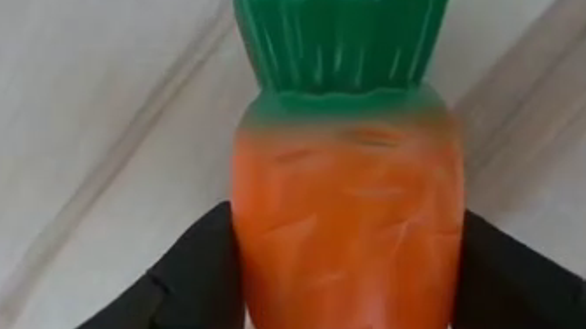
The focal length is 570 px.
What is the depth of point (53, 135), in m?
0.11
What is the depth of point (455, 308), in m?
0.09
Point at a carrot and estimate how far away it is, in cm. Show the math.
Location: (347, 153)
Edges: (233, 195), (462, 195)
Apparent span = 462 - 233 = 229 px
Physical span ≈ 3.5 cm
Distance from the camera = focal length · physical span / apparent span = 570 · 3.5 / 229 = 8.7 cm
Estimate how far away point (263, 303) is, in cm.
8.7
